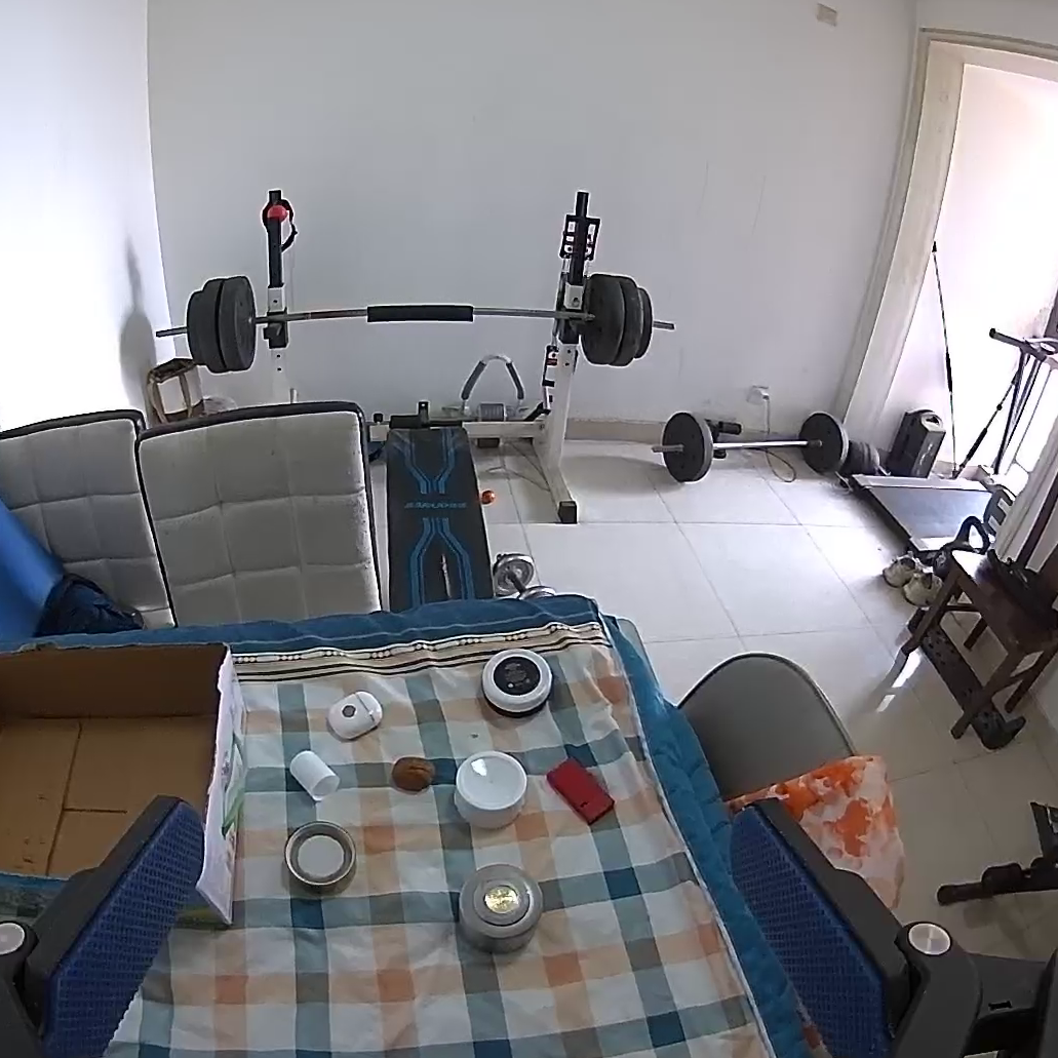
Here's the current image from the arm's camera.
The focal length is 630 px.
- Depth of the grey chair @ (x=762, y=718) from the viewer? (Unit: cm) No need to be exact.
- Approximately 59 cm.
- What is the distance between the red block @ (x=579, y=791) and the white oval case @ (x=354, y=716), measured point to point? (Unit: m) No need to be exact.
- Approximately 0.24 m.
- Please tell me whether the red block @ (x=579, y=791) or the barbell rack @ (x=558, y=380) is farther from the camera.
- The barbell rack.
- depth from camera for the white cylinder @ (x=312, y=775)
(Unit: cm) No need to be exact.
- Approximately 57 cm.
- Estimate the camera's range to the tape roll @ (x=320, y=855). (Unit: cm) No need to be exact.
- Approximately 52 cm.
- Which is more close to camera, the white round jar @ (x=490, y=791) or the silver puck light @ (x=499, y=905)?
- The silver puck light.
